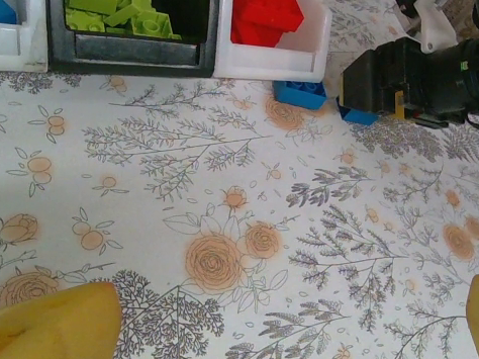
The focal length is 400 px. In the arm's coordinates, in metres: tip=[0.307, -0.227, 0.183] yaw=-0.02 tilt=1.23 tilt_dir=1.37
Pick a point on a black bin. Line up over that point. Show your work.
Black bin: at (125, 60)
Where the gripper would land: below the image
Gap right in the image: about -0.073 m
Gap up in the image: about 0.208 m
Image right, in the arm's axes = (cos(yaw), sin(yaw)) = (cos(-0.02), sin(-0.02)) = (1.000, -0.020)
Image up, in the arm's axes = (-sin(yaw), cos(yaw)) = (0.020, 1.000)
Move = gap right * image right + gap up * image up = -0.073 * (1.000, -0.020) + 0.208 * (0.020, 1.000) = (-0.069, 0.209) m
New position = tip + move = (0.307, -0.227) + (-0.069, 0.209) = (0.238, -0.018) m
Distance to move = sqrt((-0.069)^2 + 0.209^2) = 0.220 m
Already lined up (within 0.02 m)? 0.220 >= 0.02, so no
